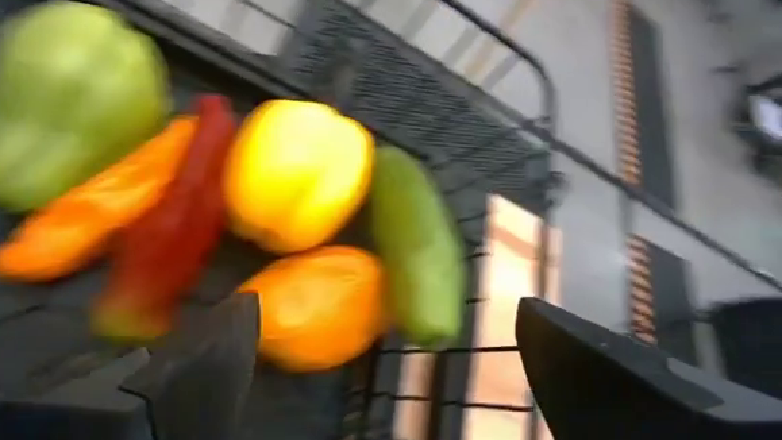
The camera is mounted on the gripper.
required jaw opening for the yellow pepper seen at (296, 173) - 7.0 cm
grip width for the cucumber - 4.3 cm
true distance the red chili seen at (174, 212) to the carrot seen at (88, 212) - 3.9 cm
